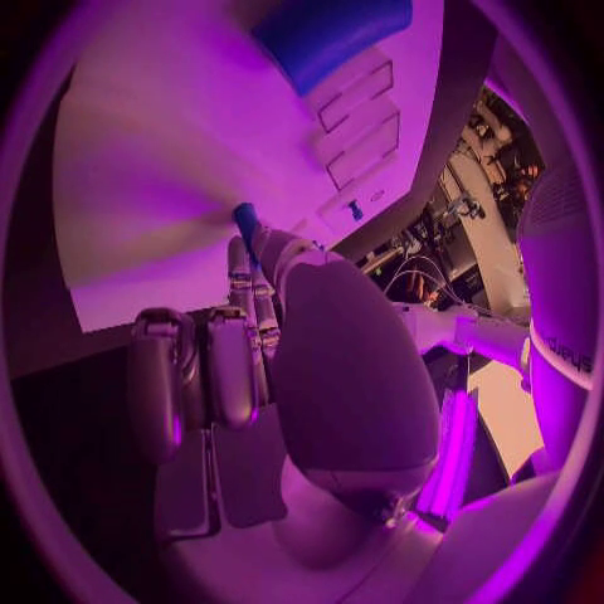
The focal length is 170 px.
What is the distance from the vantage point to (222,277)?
0.209 metres

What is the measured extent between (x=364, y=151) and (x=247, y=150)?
0.087m

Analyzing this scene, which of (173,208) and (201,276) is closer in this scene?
(173,208)

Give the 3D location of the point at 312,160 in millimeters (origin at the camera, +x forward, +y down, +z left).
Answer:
(116, -89, -12)

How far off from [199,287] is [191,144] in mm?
164

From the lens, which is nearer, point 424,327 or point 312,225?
point 312,225

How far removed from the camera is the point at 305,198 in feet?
0.507

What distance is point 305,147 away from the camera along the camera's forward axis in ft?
0.335

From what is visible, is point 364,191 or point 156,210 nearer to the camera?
point 156,210

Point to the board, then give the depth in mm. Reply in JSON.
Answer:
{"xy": [164, 164], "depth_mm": 60}

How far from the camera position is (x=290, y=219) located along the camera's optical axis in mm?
175

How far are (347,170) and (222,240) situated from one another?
0.120 meters

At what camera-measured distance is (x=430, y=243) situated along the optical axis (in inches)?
21.62

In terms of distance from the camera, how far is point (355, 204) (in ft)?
0.633

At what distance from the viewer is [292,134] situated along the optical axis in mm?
88

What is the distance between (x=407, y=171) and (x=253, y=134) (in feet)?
0.752

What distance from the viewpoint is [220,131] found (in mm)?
66

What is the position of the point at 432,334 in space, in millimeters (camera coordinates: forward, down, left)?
(379, 71, -373)
